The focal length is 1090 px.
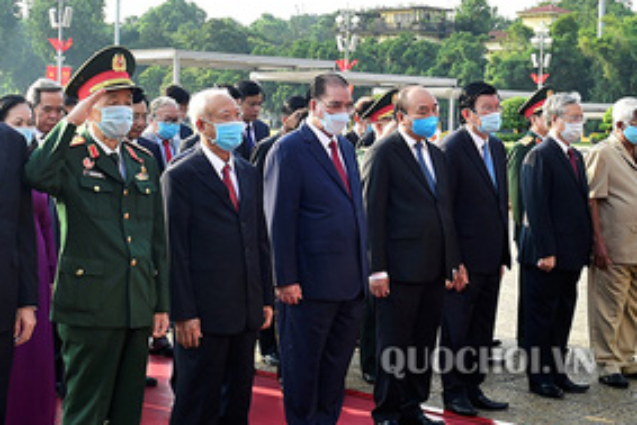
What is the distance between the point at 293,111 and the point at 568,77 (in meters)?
50.8

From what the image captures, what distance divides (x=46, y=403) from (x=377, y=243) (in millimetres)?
1981

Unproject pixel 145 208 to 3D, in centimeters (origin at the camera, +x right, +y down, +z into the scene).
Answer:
(-75, -2, 476)

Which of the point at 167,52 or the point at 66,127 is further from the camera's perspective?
the point at 167,52

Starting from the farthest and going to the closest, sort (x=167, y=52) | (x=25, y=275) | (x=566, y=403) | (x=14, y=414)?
(x=167, y=52) > (x=566, y=403) > (x=14, y=414) > (x=25, y=275)

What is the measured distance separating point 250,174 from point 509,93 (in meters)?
54.1

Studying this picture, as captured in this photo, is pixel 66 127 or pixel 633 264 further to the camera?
pixel 633 264

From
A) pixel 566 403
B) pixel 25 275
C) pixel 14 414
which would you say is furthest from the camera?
pixel 566 403

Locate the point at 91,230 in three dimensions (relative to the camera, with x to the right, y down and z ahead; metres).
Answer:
(-0.95, 0.07, 4.59)

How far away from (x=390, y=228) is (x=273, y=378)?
1.99m

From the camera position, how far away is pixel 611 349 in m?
7.55

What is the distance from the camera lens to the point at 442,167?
6.56 metres

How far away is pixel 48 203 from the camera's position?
6128mm

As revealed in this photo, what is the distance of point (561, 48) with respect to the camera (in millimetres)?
58883

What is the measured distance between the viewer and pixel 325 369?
5898mm

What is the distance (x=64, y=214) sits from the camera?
4632 mm

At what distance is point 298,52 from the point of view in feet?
234

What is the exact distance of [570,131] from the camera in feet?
23.9

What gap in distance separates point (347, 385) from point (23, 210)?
144 inches

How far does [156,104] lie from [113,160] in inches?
159

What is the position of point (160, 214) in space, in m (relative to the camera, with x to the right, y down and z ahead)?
(-0.70, 0.01, 4.90)

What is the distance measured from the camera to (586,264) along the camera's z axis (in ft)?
24.3

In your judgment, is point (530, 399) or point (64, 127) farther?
point (530, 399)
